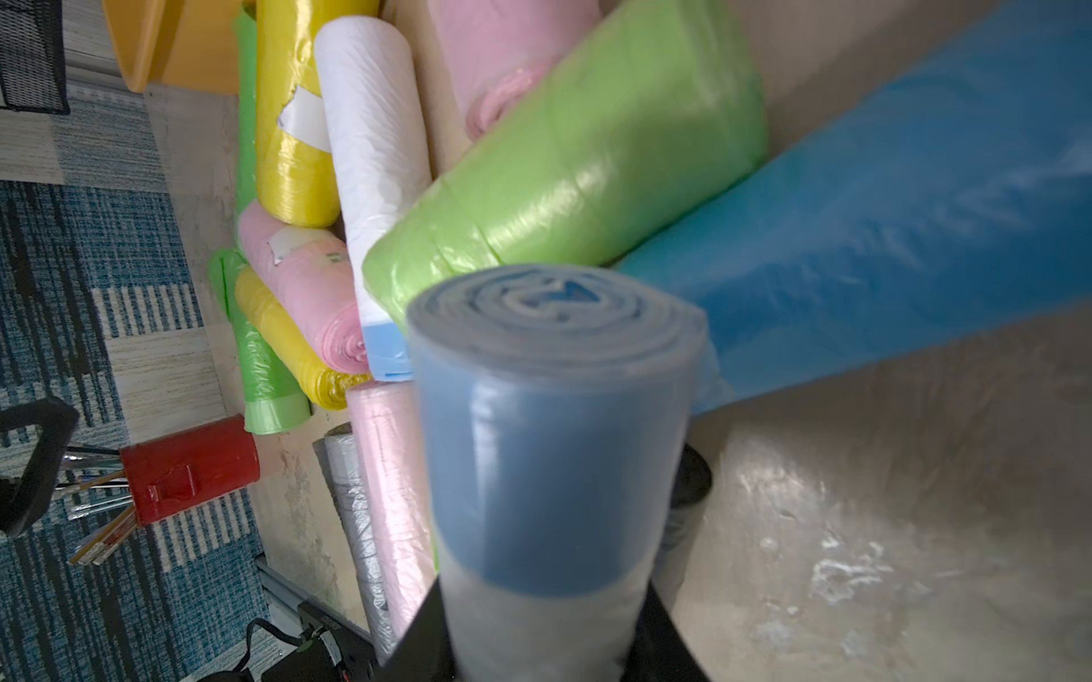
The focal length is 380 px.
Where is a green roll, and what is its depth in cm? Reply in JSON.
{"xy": [635, 133], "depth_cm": 8.7}
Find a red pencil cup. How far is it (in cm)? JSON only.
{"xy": [187, 467], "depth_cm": 45.5}
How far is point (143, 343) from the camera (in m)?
0.58
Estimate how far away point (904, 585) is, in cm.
10.6
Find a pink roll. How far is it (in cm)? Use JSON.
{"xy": [297, 259], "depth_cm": 22.0}
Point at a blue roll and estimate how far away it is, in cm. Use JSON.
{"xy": [908, 233], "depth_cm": 6.7}
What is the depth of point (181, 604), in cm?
56.4
